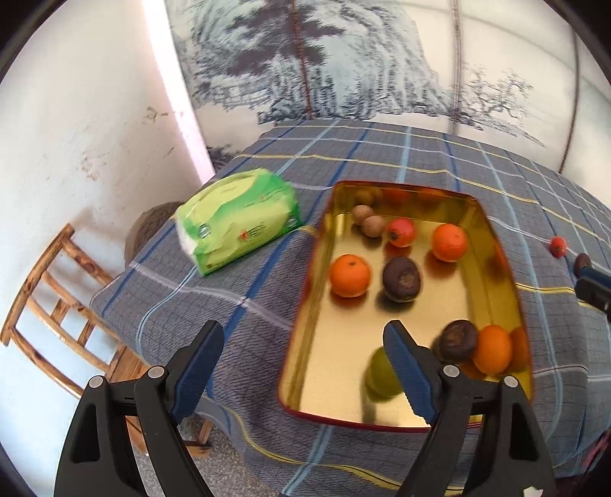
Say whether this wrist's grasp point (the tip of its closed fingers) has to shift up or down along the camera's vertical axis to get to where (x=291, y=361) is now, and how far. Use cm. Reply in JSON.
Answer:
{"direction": "down", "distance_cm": 3.0}

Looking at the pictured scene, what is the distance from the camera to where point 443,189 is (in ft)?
1.018

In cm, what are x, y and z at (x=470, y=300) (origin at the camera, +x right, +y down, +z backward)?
(16.4, 4.0, -18.8)

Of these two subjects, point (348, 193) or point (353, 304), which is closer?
point (353, 304)

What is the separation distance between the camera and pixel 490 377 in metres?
0.133

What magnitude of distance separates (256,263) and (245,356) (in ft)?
0.306

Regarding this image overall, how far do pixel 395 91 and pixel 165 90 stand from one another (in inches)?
34.78

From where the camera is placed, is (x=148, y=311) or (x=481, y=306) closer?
(x=481, y=306)

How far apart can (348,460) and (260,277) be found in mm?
175

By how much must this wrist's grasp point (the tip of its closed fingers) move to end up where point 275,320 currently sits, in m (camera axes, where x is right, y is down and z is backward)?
(-0.024, 0.017, -0.062)

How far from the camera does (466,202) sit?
223 millimetres

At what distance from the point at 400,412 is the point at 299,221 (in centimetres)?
22.5

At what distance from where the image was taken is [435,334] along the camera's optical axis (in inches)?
6.83

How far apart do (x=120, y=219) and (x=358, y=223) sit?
845mm

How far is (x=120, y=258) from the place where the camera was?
68.7 cm

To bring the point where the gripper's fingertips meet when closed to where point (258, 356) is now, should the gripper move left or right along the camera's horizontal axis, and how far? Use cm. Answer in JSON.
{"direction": "left", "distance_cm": 3.5}

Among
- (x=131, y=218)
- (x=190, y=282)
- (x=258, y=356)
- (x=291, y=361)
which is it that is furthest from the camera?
(x=131, y=218)

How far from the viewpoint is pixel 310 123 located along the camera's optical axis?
23.63 inches

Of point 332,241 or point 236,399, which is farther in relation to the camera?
point 332,241

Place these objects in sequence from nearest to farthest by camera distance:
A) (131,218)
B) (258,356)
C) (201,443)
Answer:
1. (258,356)
2. (201,443)
3. (131,218)

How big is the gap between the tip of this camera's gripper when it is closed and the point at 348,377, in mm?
73

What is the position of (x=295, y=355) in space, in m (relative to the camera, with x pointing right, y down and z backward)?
(-0.006, 0.065, -0.151)

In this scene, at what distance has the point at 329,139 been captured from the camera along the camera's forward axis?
48.5 centimetres

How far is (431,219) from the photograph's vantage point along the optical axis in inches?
10.29

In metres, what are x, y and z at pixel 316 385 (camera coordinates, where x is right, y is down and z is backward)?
(0.009, 0.096, -0.161)

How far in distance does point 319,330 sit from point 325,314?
1.6 cm

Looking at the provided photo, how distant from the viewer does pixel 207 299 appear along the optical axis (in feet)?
0.667
